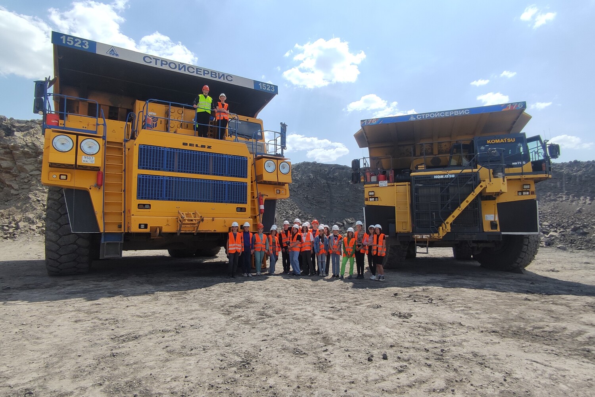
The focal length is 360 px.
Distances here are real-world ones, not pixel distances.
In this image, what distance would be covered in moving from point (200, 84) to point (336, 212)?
859 inches

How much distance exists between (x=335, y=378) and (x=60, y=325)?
309cm

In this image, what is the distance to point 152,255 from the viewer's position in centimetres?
1323

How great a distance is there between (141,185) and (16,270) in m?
4.70

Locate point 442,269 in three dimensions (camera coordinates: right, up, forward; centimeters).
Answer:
(381, -186, 937)

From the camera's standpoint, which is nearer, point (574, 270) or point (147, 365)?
point (147, 365)

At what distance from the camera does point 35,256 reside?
12.0 meters

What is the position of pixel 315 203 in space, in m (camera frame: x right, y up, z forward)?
(1.47, -0.38, 29.66)

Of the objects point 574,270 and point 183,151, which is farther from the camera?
point 574,270

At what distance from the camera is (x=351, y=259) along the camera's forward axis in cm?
792

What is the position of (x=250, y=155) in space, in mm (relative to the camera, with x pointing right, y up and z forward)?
(-1022, 944, 7754)

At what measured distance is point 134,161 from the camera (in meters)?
6.36

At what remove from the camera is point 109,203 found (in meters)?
6.43

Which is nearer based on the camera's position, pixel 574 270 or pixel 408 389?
pixel 408 389

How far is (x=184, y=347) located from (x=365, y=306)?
8.34 feet

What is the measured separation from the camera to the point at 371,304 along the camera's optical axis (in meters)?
4.99

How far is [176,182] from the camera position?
6.68m

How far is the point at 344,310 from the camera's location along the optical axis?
182 inches

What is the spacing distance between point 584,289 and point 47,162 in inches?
373

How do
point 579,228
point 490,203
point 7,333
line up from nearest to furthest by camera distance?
point 7,333 → point 490,203 → point 579,228

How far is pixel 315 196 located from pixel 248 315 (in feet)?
85.5

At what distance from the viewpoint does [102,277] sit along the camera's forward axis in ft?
23.1

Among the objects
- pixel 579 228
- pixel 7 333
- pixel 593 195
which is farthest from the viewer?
pixel 593 195
